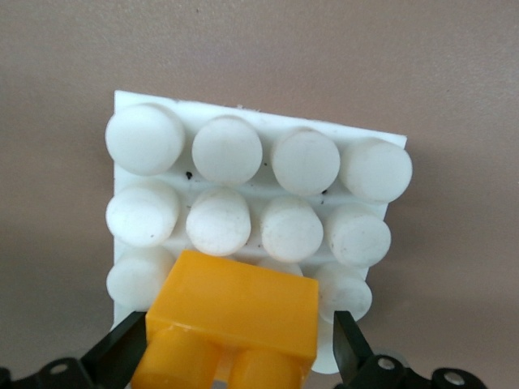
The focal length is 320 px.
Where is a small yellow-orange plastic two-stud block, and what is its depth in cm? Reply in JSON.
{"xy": [235, 323], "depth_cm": 11.3}
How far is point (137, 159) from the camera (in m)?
0.12
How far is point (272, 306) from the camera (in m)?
0.12
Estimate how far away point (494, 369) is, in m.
0.21
